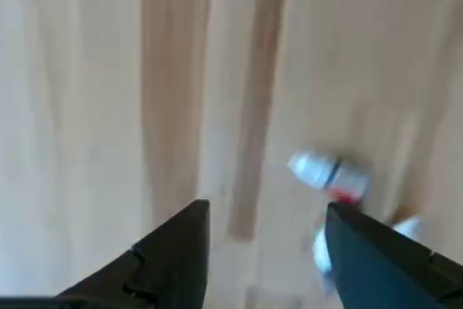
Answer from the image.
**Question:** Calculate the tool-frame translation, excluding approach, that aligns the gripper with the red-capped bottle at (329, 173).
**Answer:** You'd move 46 millimeters right and 39 millimeters down.

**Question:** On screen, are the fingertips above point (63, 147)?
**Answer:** No.

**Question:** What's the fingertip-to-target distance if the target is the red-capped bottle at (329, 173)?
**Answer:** Estimated at 143 millimeters.

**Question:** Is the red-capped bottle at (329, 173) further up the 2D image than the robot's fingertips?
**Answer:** Yes.

